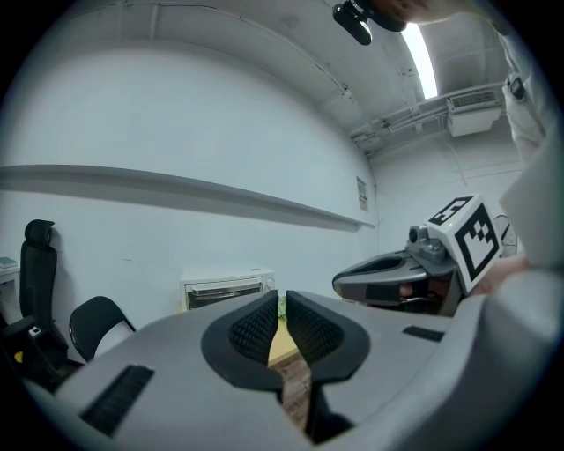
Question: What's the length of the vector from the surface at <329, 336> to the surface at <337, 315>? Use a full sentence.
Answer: The direct distance between the surface at <329, 336> and the surface at <337, 315> works out to 1.3 centimetres.

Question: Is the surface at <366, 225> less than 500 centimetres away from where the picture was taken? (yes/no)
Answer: Yes

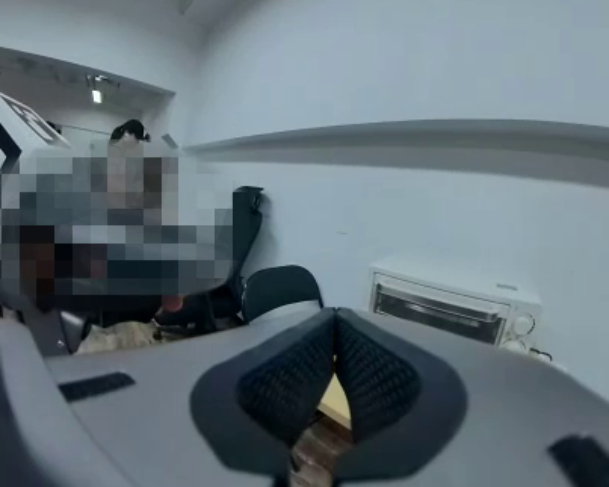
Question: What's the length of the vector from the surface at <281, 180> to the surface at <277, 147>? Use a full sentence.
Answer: The direct distance between the surface at <281, 180> and the surface at <277, 147> works out to 24.5 centimetres.

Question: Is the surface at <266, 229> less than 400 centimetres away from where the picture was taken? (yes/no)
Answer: Yes

